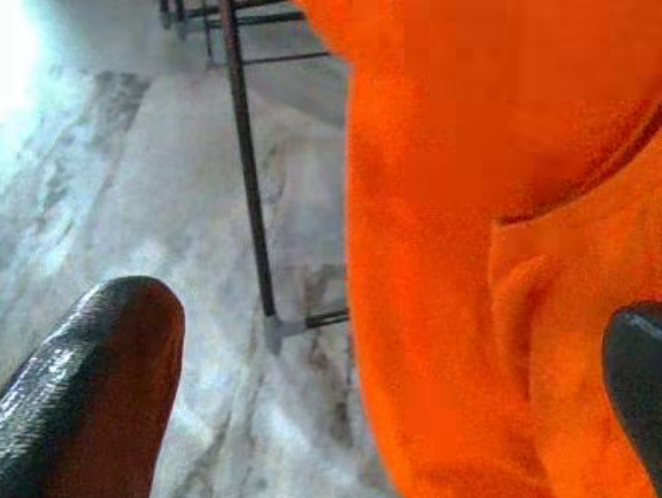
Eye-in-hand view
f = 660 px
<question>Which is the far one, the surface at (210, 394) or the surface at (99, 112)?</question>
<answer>the surface at (99, 112)</answer>
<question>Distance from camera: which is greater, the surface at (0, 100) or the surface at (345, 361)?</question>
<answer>the surface at (0, 100)</answer>
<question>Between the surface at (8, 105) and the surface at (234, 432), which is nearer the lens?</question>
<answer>the surface at (234, 432)</answer>
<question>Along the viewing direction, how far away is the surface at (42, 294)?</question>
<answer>927 millimetres</answer>
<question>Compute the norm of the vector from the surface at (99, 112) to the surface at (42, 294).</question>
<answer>384 millimetres</answer>
